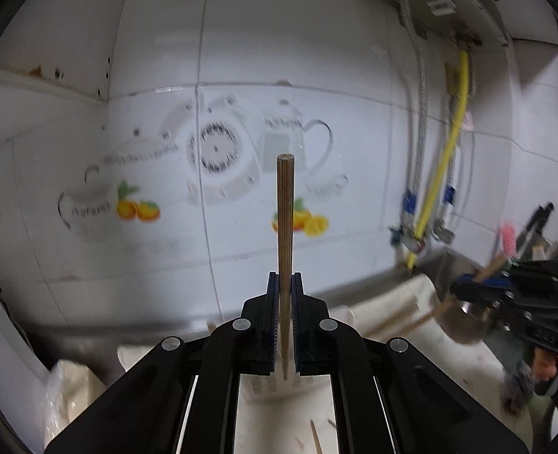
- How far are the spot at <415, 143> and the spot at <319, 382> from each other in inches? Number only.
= 19.3
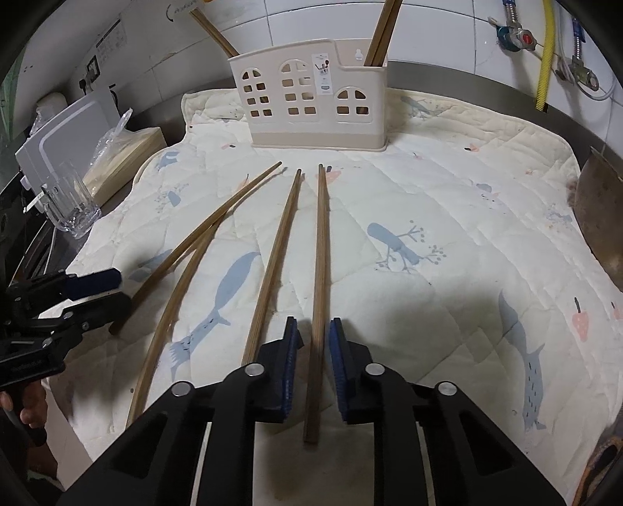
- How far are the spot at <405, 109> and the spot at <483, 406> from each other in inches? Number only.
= 14.2
